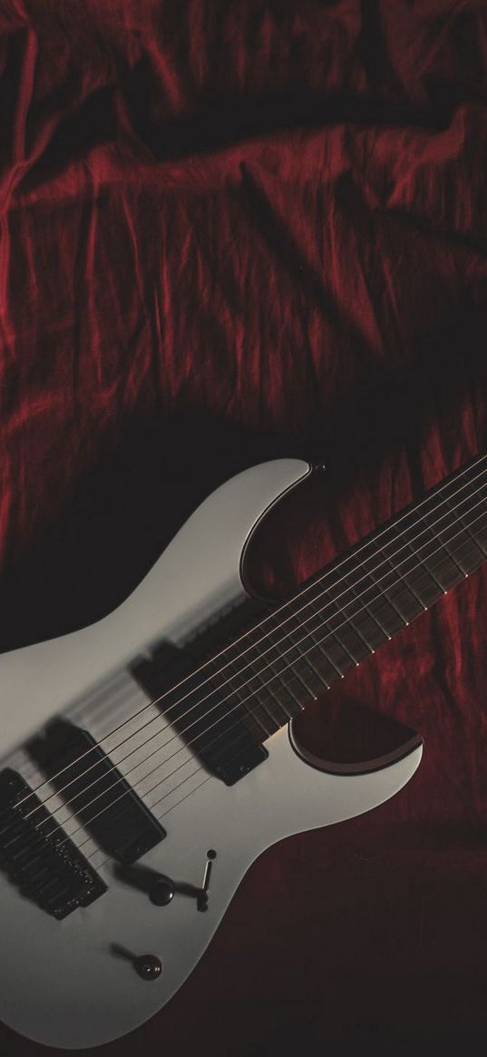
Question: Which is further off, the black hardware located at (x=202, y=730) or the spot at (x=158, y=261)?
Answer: The spot at (x=158, y=261).

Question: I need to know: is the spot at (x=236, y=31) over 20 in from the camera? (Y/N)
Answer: Y.

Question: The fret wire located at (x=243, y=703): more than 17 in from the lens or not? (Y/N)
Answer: Y.

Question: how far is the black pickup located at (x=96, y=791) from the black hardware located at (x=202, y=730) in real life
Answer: 3.0 in.

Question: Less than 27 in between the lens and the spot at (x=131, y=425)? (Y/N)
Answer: N.

